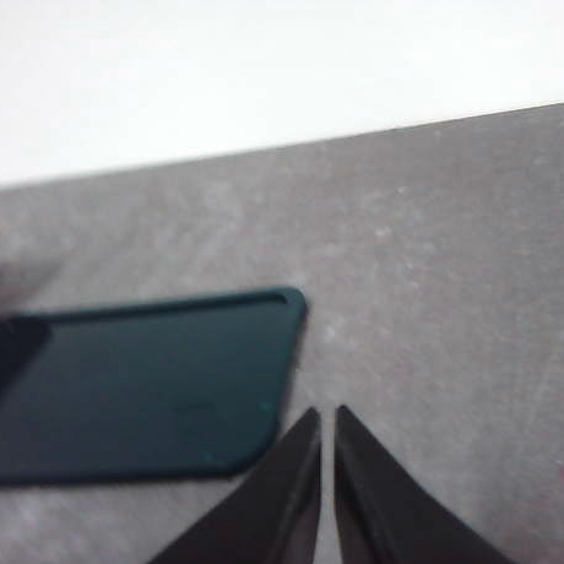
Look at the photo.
Please find the distance between the dark tray at (120, 386) and the gripper's fingertips. Report lengths in cm. Just the number.
=> 26.0
